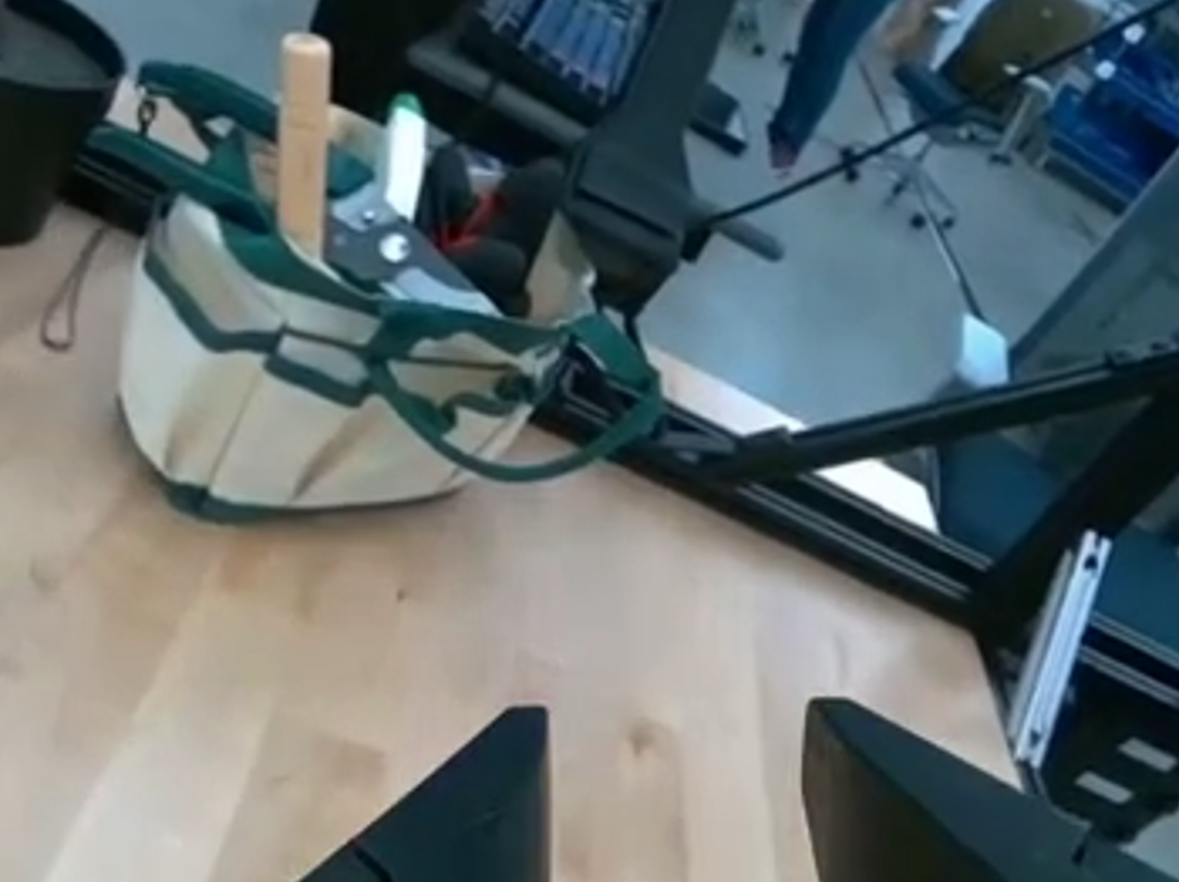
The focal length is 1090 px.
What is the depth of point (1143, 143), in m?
5.091
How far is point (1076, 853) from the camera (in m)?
0.072
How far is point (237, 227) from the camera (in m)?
0.407
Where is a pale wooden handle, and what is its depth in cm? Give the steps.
Pixel: (298, 129)
Edge pixels: (297, 250), (309, 34)
Size in the image = sqrt((309 - 297)**2 + (250 - 34)**2) = 216 px
Real size ~ 7.4 cm
Depth = focal length * real size / size in the image = 1090 * 7.4 / 216 = 37.3 cm
